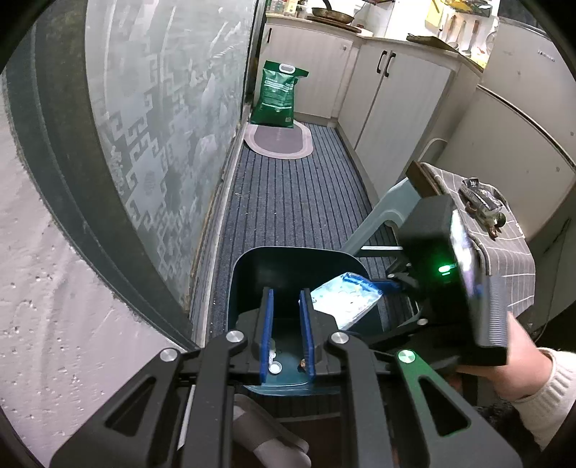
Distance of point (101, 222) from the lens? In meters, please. 0.119 metres
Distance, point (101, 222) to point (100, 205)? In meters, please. 0.013 metres
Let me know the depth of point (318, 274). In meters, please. 0.402 metres
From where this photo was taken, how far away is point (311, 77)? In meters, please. 1.110 metres
